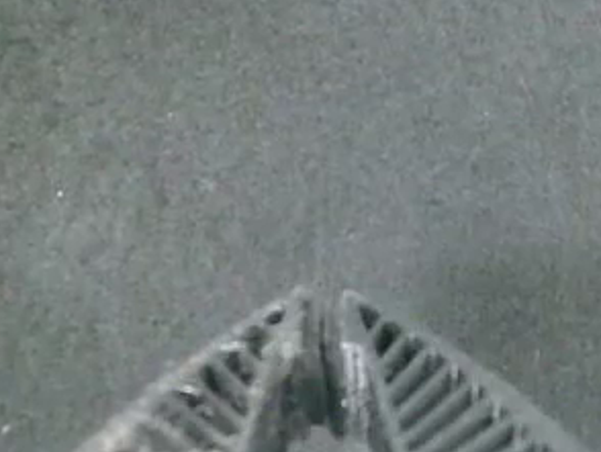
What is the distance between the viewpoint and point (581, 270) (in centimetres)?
18.4

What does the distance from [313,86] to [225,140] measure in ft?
0.071

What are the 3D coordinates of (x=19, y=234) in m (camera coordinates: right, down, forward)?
(-0.053, 0.001, 0.184)

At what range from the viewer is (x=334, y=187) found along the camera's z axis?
0.616ft

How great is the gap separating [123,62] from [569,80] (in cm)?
9.3

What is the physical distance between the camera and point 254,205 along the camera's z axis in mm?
186

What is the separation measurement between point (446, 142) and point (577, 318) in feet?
0.147

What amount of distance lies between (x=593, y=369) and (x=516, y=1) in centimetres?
8.0

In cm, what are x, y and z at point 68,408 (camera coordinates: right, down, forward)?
(-4.2, 3.3, 17.5)

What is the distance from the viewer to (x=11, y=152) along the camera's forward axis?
188mm

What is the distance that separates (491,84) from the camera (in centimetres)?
19.4

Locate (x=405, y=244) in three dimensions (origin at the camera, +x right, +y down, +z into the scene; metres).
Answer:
(0.021, 0.004, 0.185)

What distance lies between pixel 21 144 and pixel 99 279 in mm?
32

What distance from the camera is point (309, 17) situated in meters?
0.198

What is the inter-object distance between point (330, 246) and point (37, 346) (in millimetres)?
57

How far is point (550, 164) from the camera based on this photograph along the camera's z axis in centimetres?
19.0

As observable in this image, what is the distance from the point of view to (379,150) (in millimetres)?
190

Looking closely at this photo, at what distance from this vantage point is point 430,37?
197 millimetres
